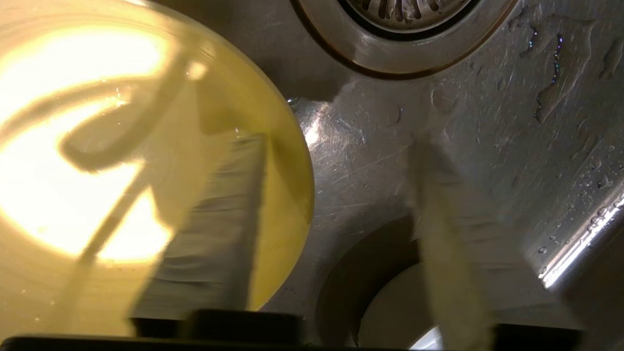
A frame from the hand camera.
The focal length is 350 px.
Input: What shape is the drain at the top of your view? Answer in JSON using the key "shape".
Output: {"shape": "round"}
Input: Guess how far the yellow bowl near (x=91, y=162) is from the lens.
Output: From the viewpoint of this photo, the yellow bowl near (x=91, y=162) is 138 millimeters away.
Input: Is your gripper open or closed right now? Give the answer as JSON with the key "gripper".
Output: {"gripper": "open"}
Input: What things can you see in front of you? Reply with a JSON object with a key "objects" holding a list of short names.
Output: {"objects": ["yellow dish", "metal sink", "sink drain", "round object at the bottom edge", "gripper fingers"]}
Input: Checking: how far is the yellow bowl near (x=91, y=162) from the point near (x=396, y=314)?
Output: Going straight from the yellow bowl near (x=91, y=162) to the point near (x=396, y=314) covers 177 millimeters.
